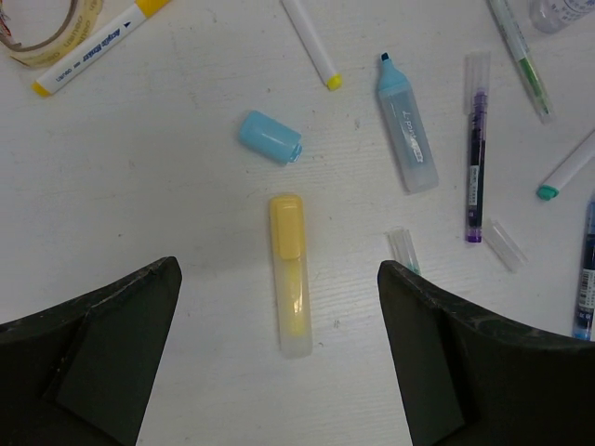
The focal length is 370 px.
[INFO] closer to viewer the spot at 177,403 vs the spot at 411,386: The spot at 411,386.
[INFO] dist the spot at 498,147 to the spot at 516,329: 24.5 centimetres.
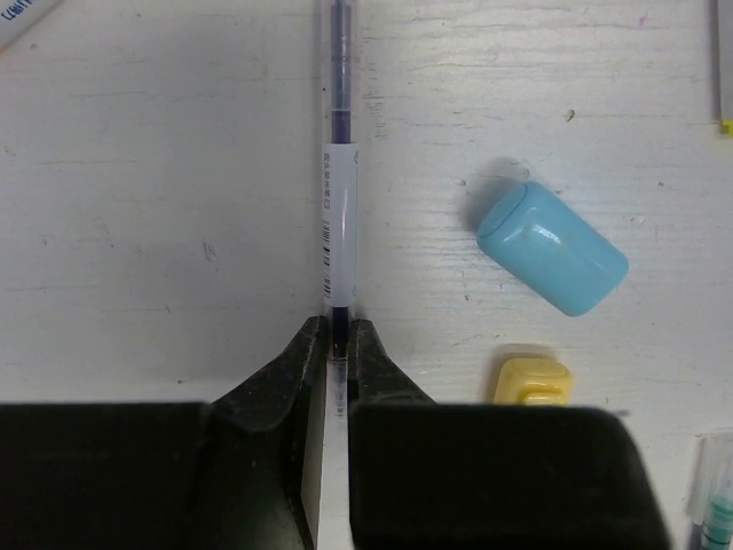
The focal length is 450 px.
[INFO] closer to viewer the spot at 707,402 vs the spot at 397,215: The spot at 397,215.
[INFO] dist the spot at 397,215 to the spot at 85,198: 9.3 centimetres.
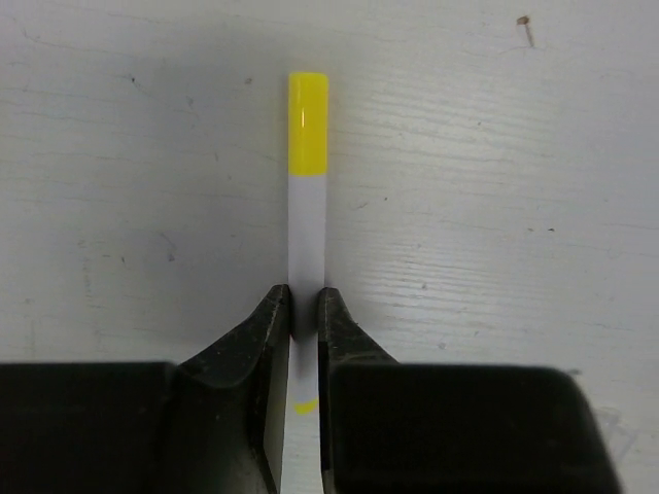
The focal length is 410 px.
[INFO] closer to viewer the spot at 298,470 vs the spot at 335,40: The spot at 335,40.
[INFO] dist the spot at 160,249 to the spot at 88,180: 3.3 centimetres.
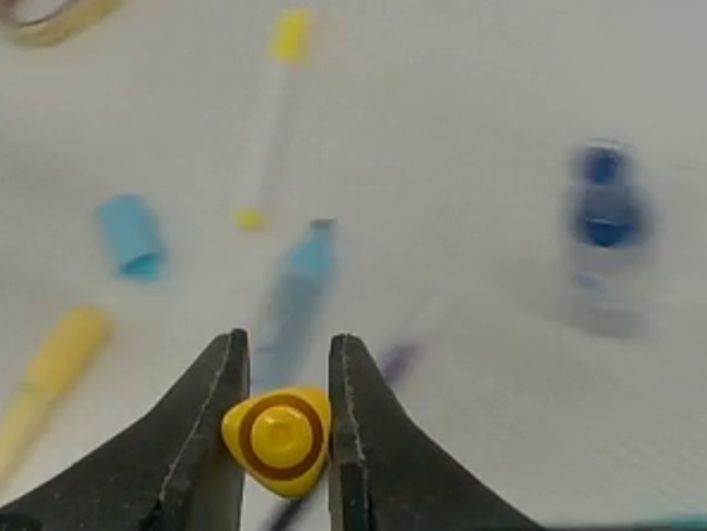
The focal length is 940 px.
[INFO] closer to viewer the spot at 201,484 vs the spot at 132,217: The spot at 201,484.
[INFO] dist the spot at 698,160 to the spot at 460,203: 10.6 centimetres.
